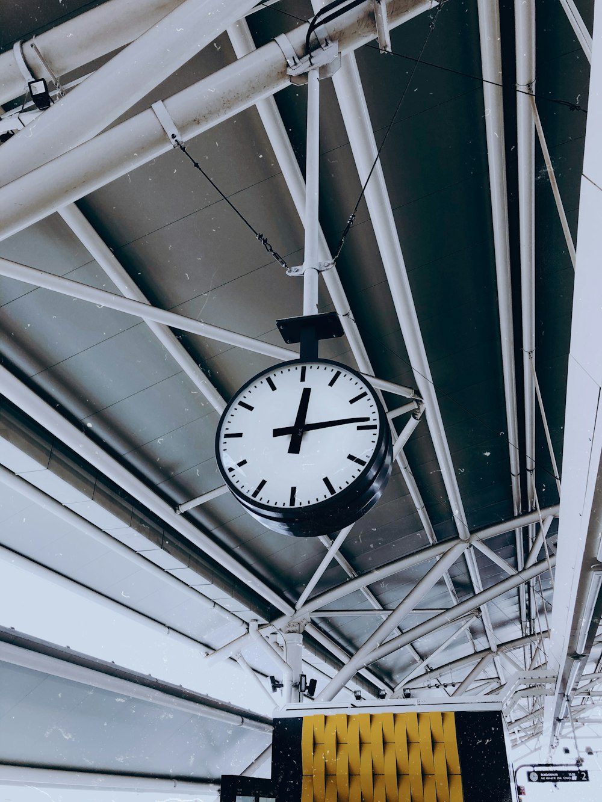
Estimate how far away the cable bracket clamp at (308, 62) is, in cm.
231.2
